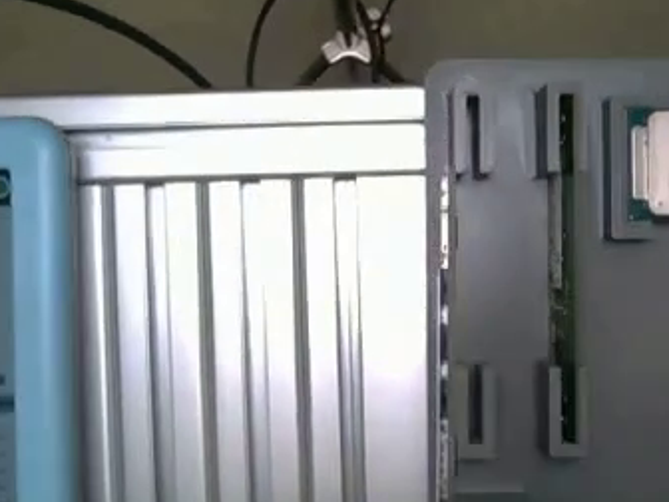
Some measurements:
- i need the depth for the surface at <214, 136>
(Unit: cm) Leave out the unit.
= 33.7
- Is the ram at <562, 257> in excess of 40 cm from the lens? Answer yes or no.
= no
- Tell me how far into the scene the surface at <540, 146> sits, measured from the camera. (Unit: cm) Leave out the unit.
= 31.2
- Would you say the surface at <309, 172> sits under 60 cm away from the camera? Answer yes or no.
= yes
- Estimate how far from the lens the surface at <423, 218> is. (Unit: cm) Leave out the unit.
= 33.1
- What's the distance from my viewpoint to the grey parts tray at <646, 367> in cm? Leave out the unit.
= 31.7
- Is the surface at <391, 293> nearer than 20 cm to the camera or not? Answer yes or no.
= no
